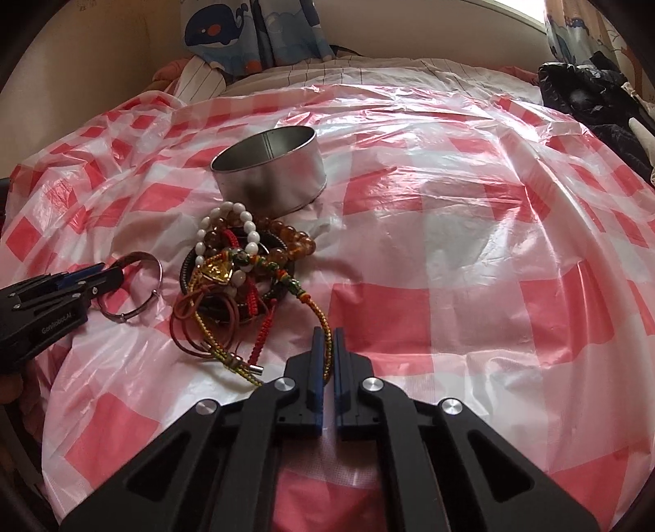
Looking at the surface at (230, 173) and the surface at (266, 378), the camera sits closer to the surface at (266, 378).
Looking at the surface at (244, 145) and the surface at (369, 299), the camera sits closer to the surface at (369, 299).
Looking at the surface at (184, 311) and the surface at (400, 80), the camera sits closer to the surface at (184, 311).
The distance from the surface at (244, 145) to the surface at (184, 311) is 0.183 meters.
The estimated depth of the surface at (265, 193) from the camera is 0.181 meters.
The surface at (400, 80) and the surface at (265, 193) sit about 0.611 meters from each other.
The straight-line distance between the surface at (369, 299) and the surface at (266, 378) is 0.068 meters.
